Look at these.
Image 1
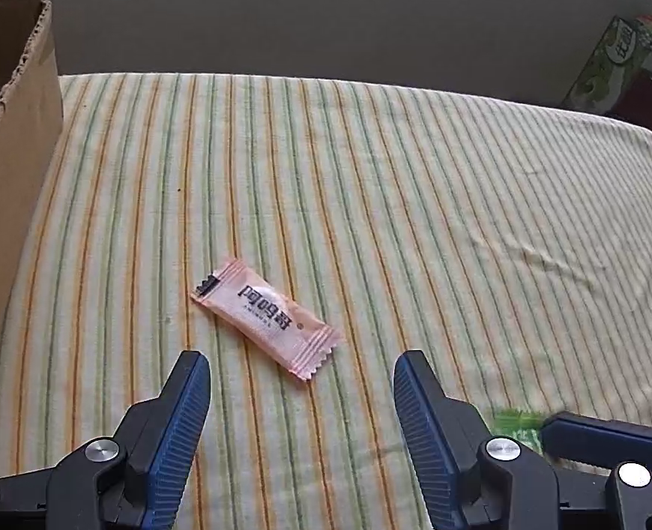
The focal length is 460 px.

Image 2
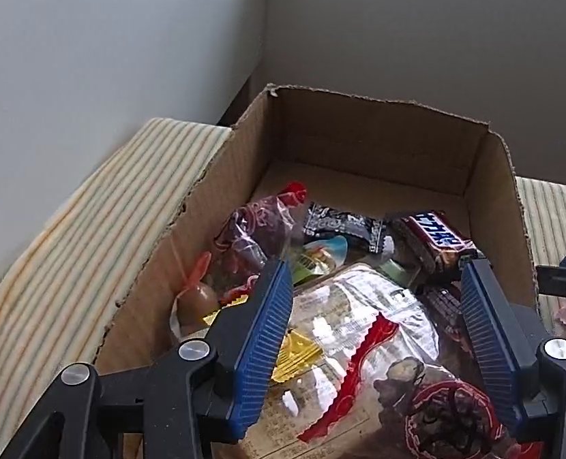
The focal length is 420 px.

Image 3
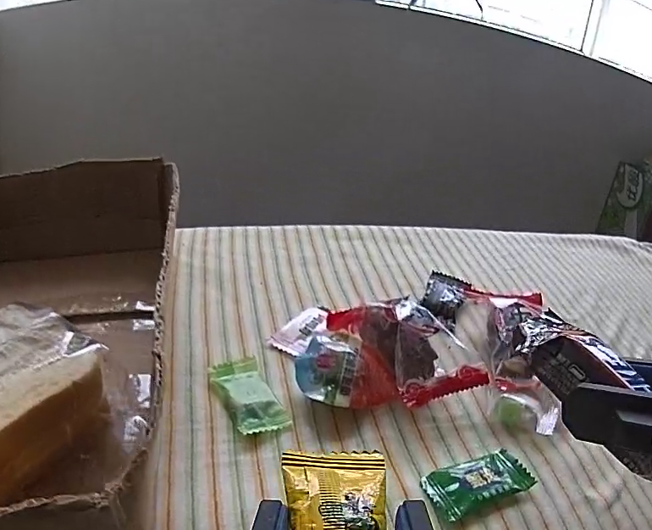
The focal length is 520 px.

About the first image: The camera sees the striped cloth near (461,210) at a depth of 20.6 centimetres.
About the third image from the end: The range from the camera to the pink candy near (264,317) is 15.0 centimetres.
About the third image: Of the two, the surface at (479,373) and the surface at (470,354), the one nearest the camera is the surface at (479,373).
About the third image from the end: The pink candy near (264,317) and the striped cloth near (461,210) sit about 10.8 centimetres from each other.
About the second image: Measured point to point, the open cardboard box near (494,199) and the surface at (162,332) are 20.1 centimetres apart.
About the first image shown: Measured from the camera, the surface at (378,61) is 68.5 centimetres away.
